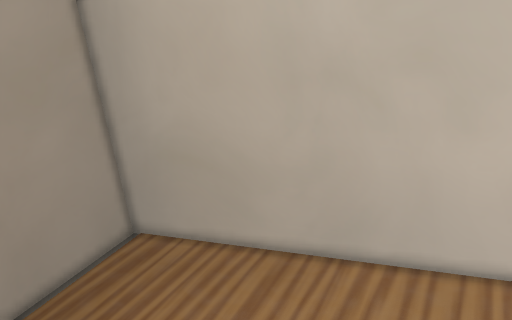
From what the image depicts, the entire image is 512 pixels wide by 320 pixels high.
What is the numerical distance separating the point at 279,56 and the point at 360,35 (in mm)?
183

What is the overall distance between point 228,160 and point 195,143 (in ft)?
0.34

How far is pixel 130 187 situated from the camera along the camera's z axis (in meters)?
1.32

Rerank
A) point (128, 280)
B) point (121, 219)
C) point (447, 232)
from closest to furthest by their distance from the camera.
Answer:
point (447, 232), point (128, 280), point (121, 219)

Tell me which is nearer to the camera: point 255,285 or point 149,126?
point 255,285

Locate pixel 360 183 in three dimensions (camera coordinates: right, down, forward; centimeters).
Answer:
(23.6, 5.3, 98.4)

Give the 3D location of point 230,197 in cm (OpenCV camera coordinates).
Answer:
(-6.8, 10.0, 116.1)

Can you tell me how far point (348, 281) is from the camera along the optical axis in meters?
0.99

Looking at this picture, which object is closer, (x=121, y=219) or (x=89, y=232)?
(x=89, y=232)

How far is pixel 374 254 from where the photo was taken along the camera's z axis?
1.03 m

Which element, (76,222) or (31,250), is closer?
(31,250)

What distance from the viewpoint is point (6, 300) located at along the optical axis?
1.01m

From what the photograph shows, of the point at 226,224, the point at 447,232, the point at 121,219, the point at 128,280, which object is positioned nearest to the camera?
the point at 447,232

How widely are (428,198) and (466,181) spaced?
0.08 metres

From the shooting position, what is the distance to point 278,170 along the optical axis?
3.501 feet

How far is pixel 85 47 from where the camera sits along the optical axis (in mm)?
1194

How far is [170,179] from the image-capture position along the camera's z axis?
1.23 metres

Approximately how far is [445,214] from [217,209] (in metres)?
0.57

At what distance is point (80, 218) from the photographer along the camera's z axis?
1193 mm

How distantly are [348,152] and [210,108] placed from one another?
36.0 centimetres

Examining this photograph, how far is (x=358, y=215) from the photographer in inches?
39.92

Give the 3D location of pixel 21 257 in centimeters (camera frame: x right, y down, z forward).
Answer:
(-55.9, 23.2, 104.1)

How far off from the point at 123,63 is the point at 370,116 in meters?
0.66
